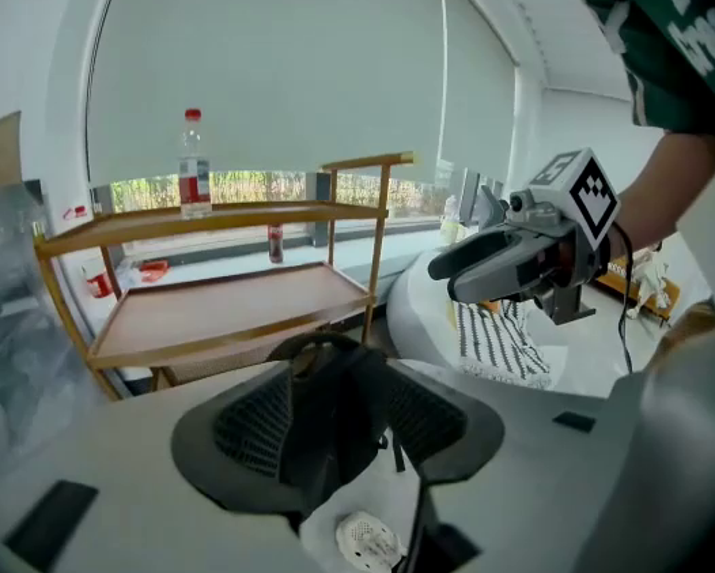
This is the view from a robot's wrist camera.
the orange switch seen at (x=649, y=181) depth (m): Orange switch not visible.
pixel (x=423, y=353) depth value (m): 0.809
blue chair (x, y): Not in view.
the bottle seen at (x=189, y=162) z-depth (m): 0.279
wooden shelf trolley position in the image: (x=229, y=313)
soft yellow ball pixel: Not found.
